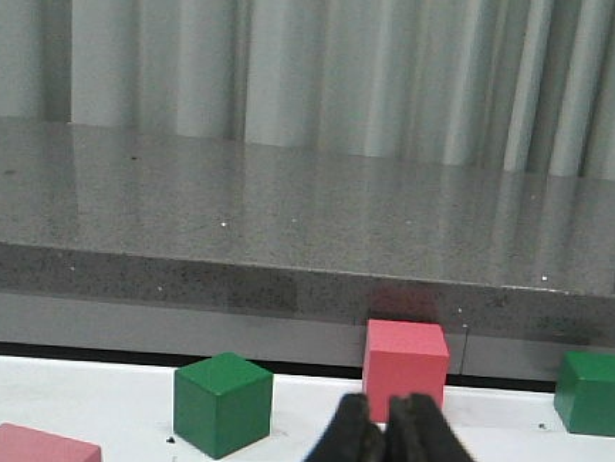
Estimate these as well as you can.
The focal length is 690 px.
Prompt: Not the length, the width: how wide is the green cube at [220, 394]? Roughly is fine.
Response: 0.06 m

